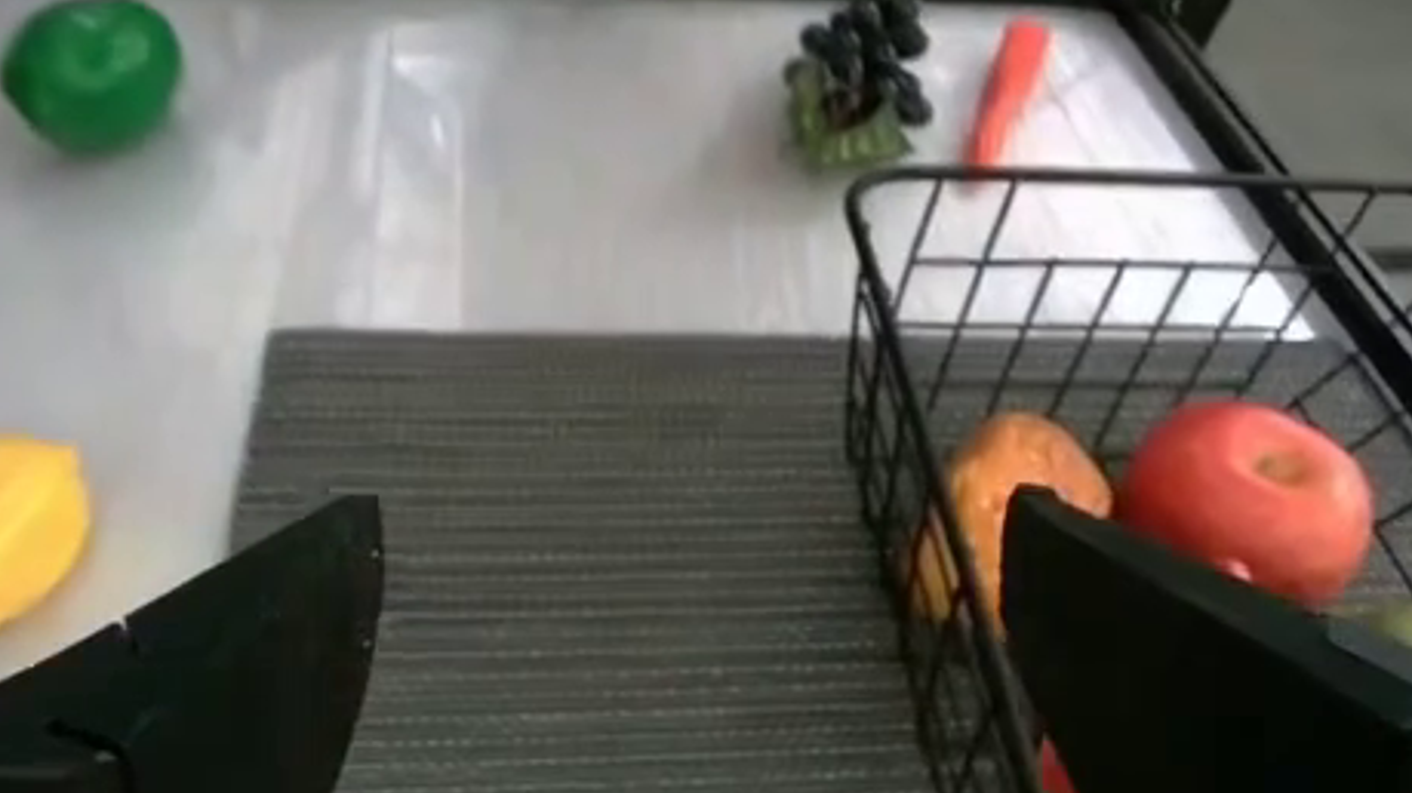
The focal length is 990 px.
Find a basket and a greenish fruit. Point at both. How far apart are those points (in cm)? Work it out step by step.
Basket: at (1358, 342), depth ≈ 46.4 cm
Greenish fruit: at (93, 50), depth ≈ 44.5 cm
Gap in the image plane ≈ 60.3 cm
Depth gap = 46.4 − 44.5 = 1.9 cm
Total distance = √(gap in the image plane² + depth gap²) = √(60.3² + 1.9²) = 60.3 cm
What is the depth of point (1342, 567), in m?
0.319
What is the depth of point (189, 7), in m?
0.571
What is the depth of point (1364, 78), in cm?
231.1
